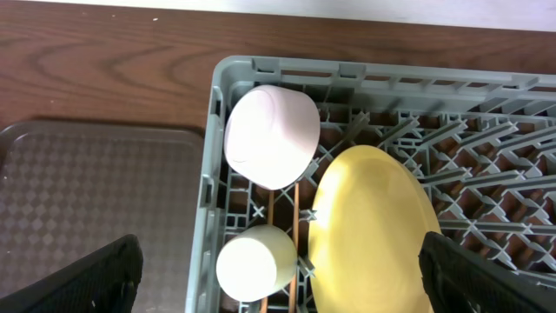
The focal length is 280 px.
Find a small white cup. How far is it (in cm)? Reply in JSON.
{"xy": [257, 256], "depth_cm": 25.5}
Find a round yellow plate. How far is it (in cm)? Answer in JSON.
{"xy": [373, 223], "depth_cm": 24.7}
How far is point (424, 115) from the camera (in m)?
0.38
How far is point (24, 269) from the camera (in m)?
0.35
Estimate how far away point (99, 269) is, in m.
0.07
